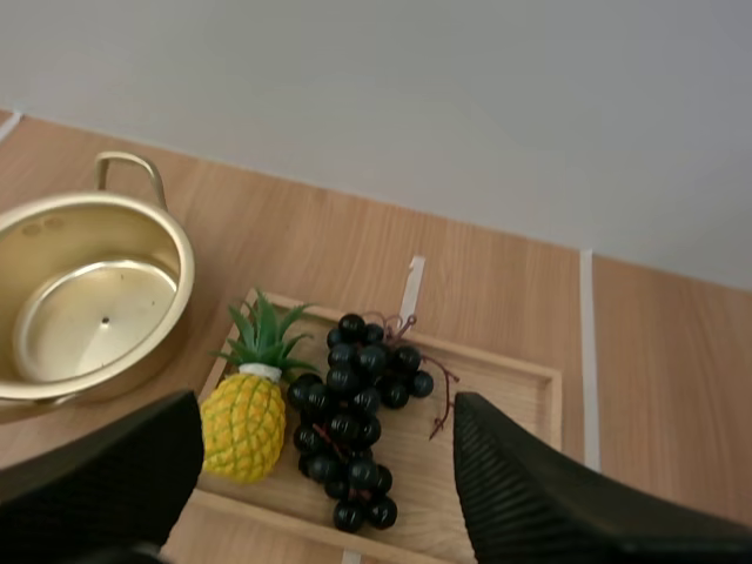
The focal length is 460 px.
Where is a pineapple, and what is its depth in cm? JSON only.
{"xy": [243, 411], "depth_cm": 28.1}
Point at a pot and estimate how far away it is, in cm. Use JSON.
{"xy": [98, 263], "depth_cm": 38.2}
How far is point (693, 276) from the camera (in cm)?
45.6
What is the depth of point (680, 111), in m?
0.320
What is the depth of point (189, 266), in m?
0.324
